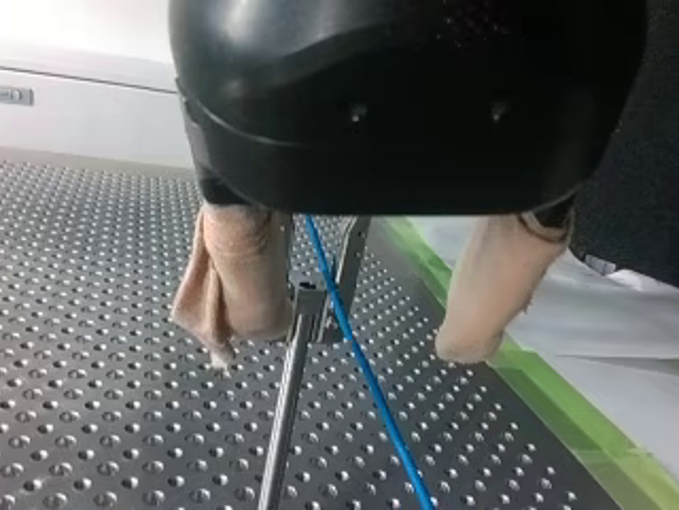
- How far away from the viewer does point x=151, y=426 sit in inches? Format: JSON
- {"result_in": 12.8}
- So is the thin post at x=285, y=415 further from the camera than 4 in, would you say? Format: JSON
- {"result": true}
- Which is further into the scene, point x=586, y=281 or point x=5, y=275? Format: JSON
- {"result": "point x=586, y=281"}
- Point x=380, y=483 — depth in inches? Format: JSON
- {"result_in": 12.4}
